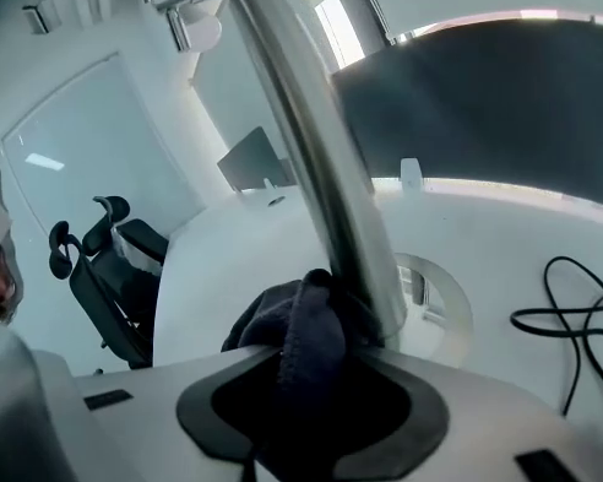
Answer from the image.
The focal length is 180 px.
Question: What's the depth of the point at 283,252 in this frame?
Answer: 0.357 metres.

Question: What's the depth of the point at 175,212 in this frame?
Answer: 1.411 metres.

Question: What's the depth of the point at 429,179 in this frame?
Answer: 0.308 metres.

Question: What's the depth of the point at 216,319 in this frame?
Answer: 0.275 metres.

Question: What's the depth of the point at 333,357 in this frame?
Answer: 0.082 metres.

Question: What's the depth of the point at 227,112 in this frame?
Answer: 1.086 metres.

